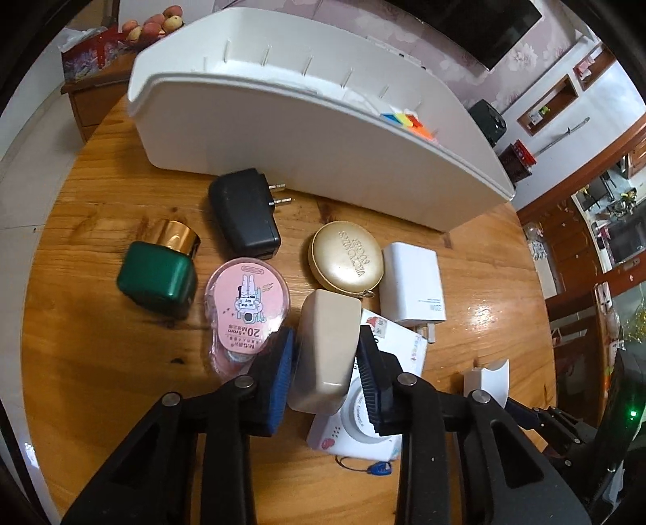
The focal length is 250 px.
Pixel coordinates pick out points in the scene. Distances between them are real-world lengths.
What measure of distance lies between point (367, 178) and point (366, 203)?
0.031m

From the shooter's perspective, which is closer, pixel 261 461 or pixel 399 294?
pixel 261 461

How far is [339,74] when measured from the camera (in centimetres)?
26.1

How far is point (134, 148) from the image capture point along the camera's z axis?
0.461 ft

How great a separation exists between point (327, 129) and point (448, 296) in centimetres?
17.1

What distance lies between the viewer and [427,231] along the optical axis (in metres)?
0.223

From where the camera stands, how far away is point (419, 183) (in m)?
0.160

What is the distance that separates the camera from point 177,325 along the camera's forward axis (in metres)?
0.118

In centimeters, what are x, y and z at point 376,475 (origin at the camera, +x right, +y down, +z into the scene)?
(3.6, 13.9, 12.2)

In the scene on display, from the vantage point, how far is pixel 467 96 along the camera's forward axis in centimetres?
105.0

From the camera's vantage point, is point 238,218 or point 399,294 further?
point 399,294

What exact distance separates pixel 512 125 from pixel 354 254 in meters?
1.833

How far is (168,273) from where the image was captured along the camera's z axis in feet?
0.308

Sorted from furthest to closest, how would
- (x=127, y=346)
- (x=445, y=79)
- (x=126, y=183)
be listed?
(x=445, y=79), (x=126, y=183), (x=127, y=346)

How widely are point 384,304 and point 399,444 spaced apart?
0.306 feet

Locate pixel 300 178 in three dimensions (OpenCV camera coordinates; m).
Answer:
(-0.016, -0.063, 0.162)

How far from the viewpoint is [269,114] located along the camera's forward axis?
0.357 feet
